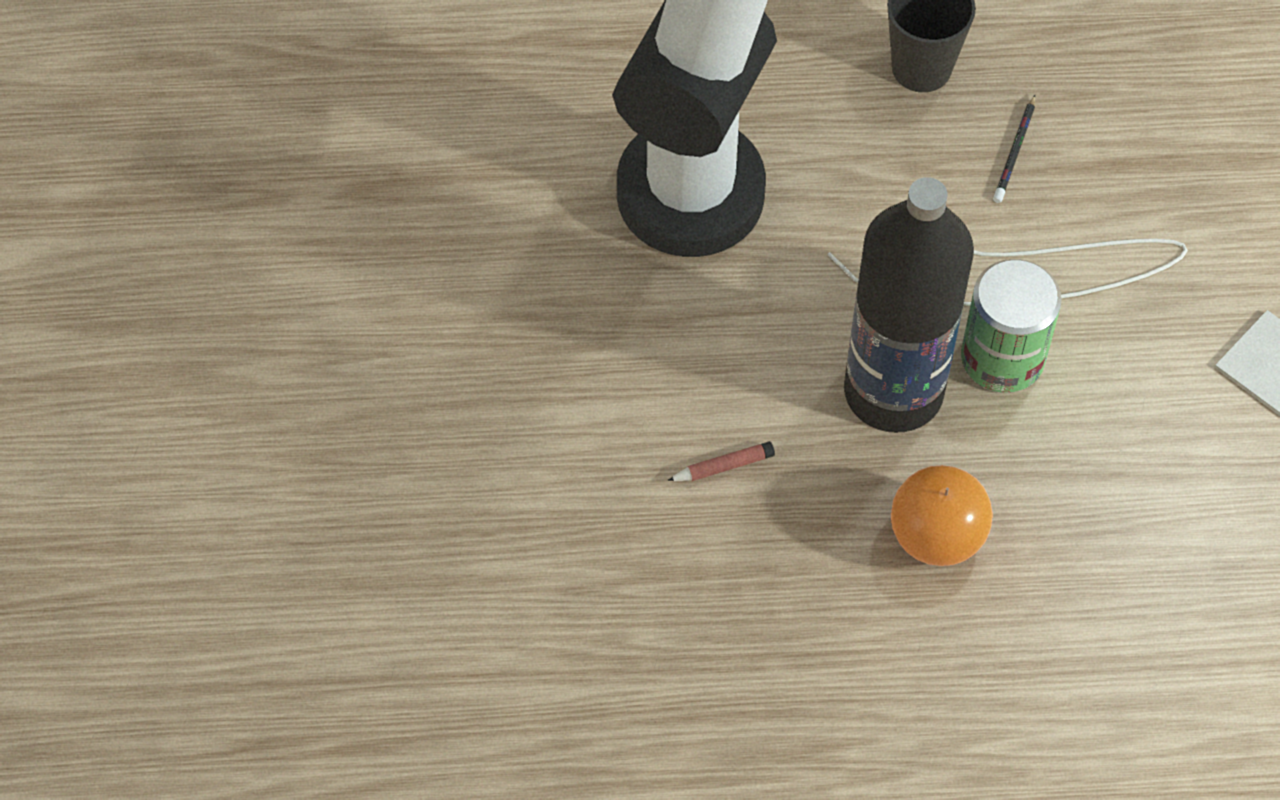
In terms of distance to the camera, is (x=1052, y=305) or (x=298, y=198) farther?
(x=298, y=198)

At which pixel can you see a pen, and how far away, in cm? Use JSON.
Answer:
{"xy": [1014, 151], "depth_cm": 250.8}

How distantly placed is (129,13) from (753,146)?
0.607 metres

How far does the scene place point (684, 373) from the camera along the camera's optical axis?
2.405m

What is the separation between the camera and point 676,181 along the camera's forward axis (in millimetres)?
2406

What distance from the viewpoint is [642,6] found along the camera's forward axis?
2.595 m

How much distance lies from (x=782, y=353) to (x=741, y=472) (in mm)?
123

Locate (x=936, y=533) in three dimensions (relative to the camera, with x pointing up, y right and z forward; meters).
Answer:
(-0.109, 0.243, 2.259)

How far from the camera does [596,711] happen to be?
7.394ft

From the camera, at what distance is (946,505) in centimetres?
225.9

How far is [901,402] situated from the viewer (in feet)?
7.643

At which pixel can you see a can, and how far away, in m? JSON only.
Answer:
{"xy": [1010, 325], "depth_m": 2.302}

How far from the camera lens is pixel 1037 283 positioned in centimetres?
232.2

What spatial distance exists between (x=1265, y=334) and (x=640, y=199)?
563mm

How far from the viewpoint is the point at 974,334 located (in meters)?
2.344

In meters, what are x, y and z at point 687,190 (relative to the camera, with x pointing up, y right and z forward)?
(0.183, 0.042, 2.414)

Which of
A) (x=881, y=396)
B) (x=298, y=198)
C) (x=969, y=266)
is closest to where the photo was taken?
(x=969, y=266)

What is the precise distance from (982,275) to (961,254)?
158mm

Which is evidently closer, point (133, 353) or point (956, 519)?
point (956, 519)
